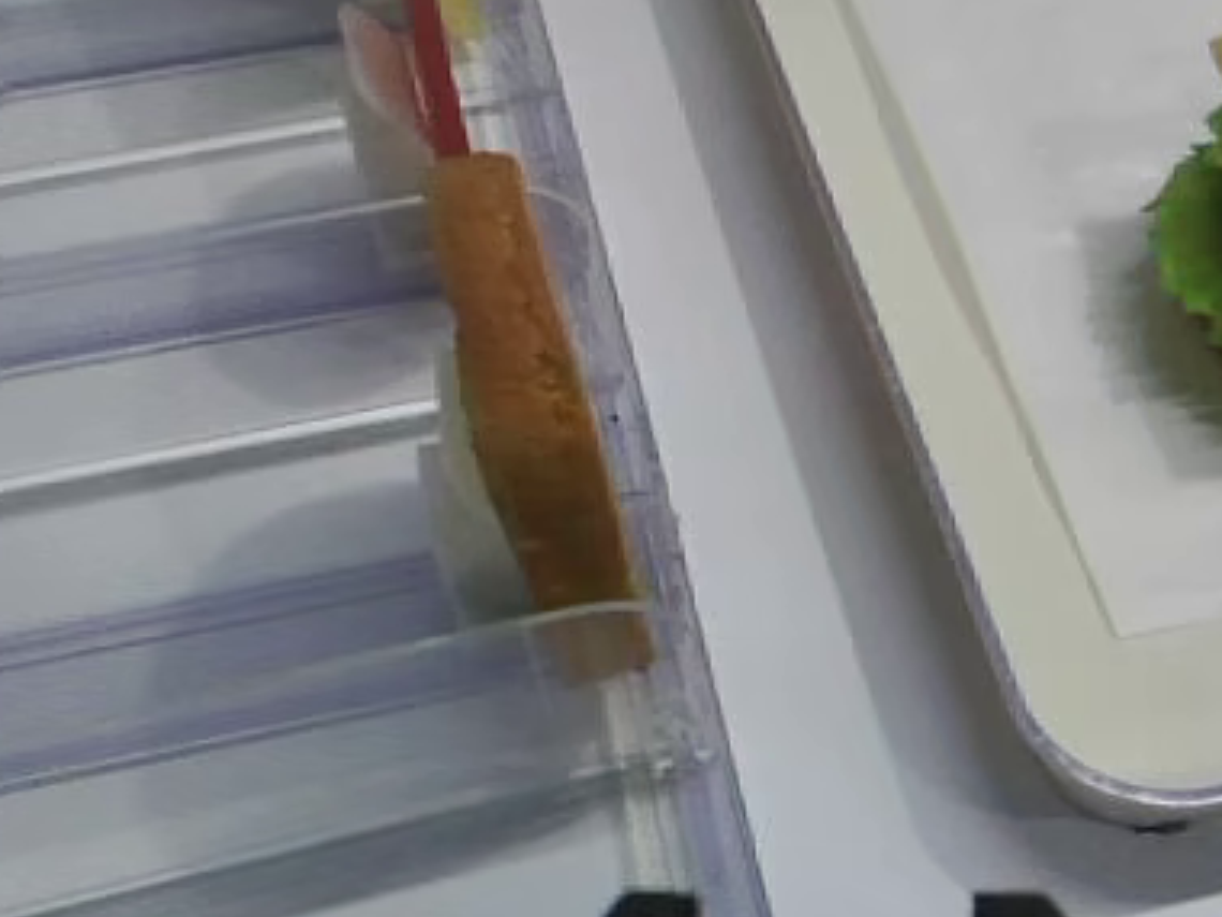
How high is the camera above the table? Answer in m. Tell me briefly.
The camera is at 0.278 metres.
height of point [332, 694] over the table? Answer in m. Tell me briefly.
Its height is 0.000 metres.
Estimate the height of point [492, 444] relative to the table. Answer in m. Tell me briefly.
Its height is 0.087 metres.
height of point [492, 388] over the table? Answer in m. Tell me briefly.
It's 0.091 metres up.
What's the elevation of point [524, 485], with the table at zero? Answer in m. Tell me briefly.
It's 0.081 metres up.
